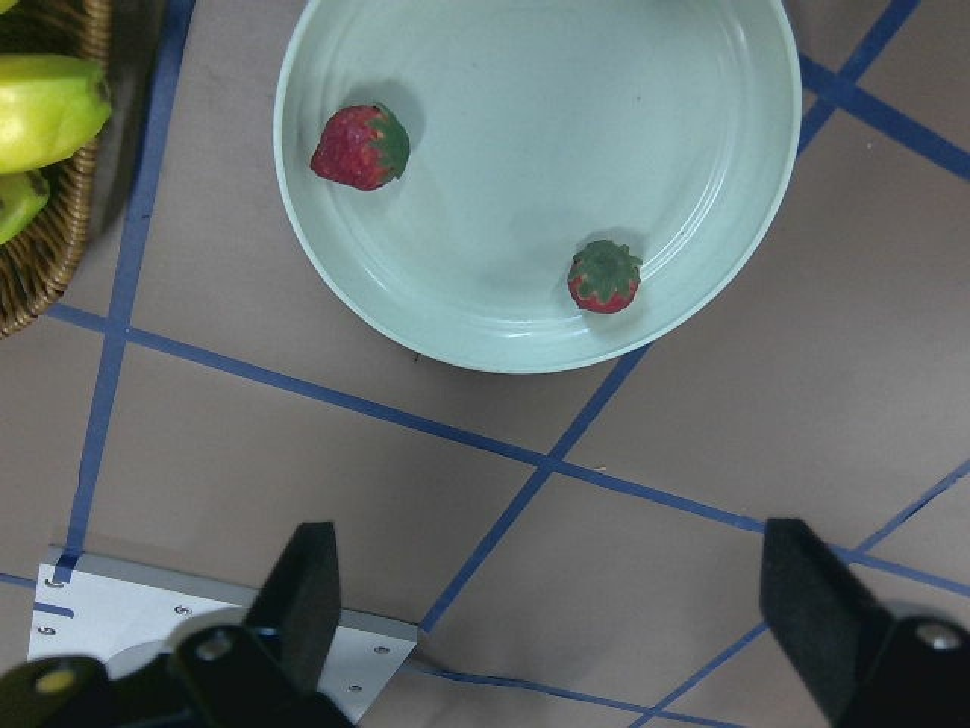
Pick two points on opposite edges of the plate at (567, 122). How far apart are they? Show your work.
Real size ~ 19.4 cm
Edges: (279, 186), (785, 186)
Apparent size = 785 - 279 = 506 px
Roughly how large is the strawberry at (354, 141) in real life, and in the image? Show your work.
Real size ~ 3.1 cm
Edges: (324, 131), (407, 159)
Apparent size = sqrt((407 - 324)**2 + (159 - 131)**2) = 88 px
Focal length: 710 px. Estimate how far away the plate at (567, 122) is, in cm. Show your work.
Distance from the camera = focal length * real size / apparent size = 710 * 19.4 / 506 = 27.2 cm
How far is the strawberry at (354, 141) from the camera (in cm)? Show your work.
Distance from the camera = focal length * real size / apparent size = 710 * 3.1 / 88 = 25.0 cm
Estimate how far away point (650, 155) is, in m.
0.287
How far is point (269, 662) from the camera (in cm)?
9.5
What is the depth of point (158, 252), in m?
0.310
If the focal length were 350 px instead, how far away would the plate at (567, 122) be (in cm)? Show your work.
Distance from the camera = focal length * real size / apparent size = 350 * 19.4 / 506 = 13.4 cm
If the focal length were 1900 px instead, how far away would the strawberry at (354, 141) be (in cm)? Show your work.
Distance from the camera = focal length * real size / apparent size = 1900 * 3.1 / 88 = 66.9 cm
